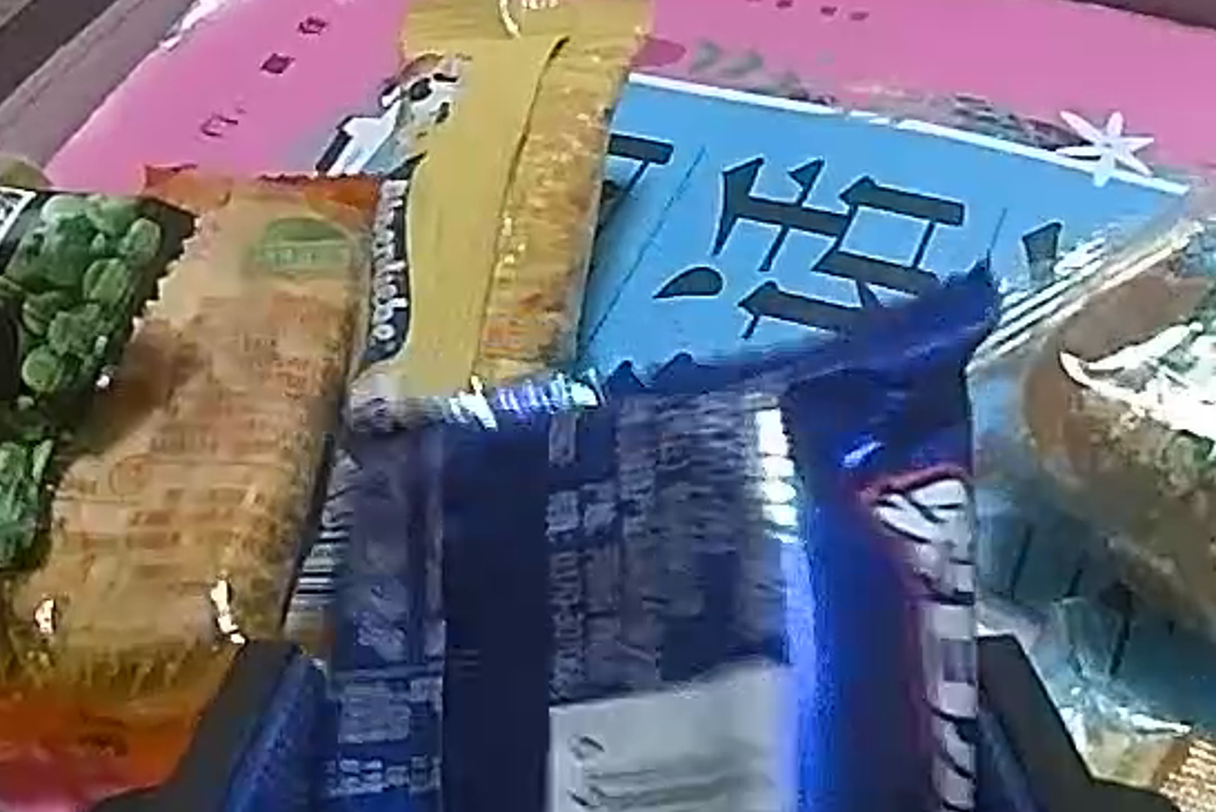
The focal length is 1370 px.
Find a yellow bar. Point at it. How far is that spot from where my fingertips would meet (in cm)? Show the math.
Where the fingertips would meet: pixel (651, 692), depth ~ 12.9 cm
Yellow bar: pixel (514, 163), depth ~ 18.3 cm
Ahead = object depth - fingertip depth = 18.3 - 12.9 = 5.4 cm
Right of the fingertips ~ -1.8 cm
Down from the fingertips ~ -5.7 cm
Distance = sqrt(ahead**2 + right**2 + down**2) = sqrt(5.4**2 + (-1.8)**2 + (-5.7)**2) = 8.1 cm
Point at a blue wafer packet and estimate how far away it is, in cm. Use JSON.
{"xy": [636, 719], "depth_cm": 9.6}
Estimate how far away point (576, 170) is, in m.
0.183
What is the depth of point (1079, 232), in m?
0.205
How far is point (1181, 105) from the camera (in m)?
0.225
